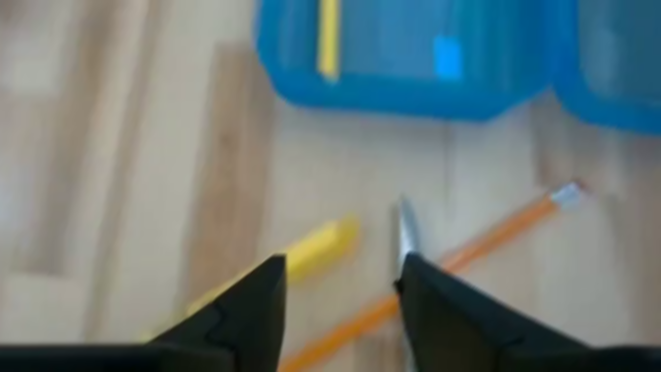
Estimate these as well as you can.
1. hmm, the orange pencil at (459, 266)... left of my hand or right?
right
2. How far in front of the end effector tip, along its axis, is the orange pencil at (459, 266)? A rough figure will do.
approximately 7 cm
